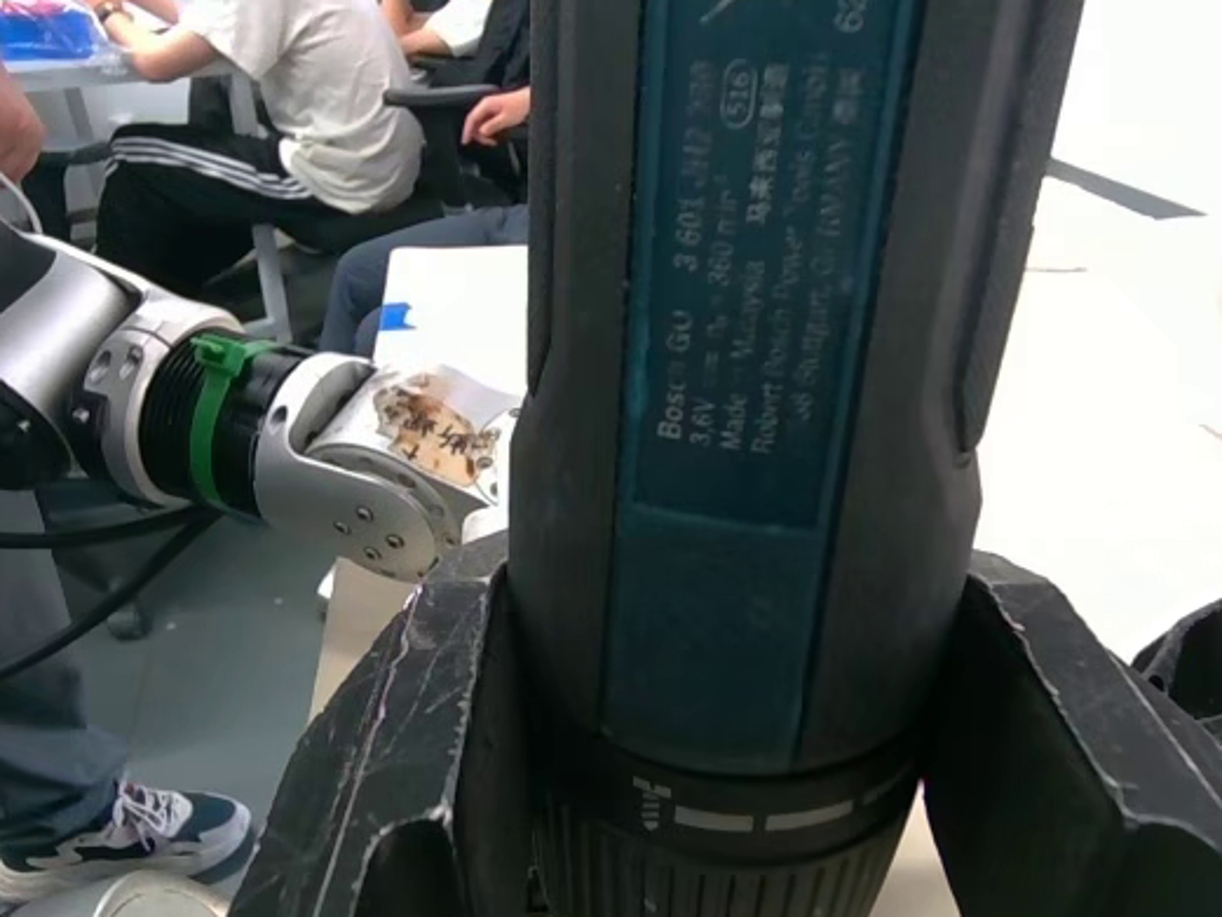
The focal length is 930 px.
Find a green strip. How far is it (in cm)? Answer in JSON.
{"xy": [221, 355], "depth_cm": 26.9}
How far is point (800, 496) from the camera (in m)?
0.061
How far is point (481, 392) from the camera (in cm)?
28.1
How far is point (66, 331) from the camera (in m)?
0.271
